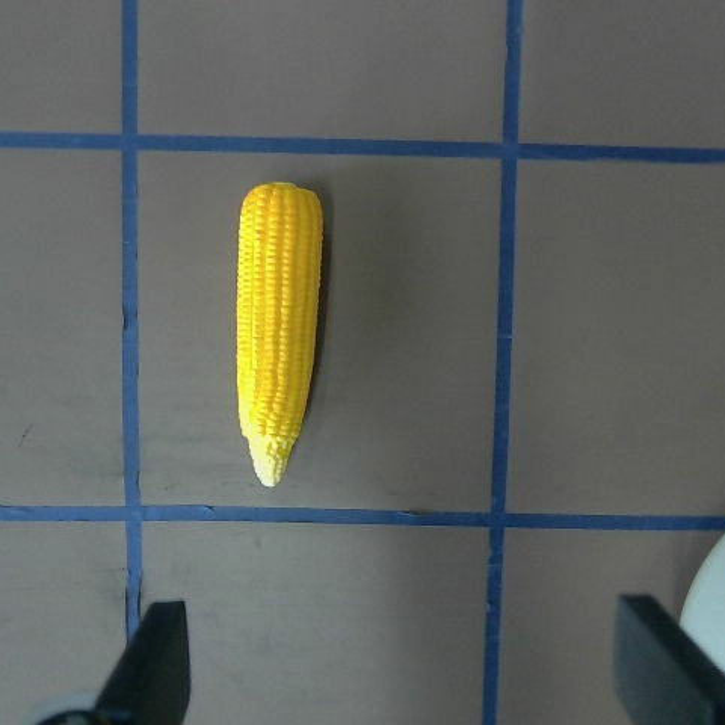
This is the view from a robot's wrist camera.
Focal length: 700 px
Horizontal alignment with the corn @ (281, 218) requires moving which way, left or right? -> left
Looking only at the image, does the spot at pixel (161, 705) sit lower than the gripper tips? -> yes
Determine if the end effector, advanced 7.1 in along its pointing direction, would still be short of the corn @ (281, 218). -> yes
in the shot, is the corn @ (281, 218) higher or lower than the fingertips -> higher
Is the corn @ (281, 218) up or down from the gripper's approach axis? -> up
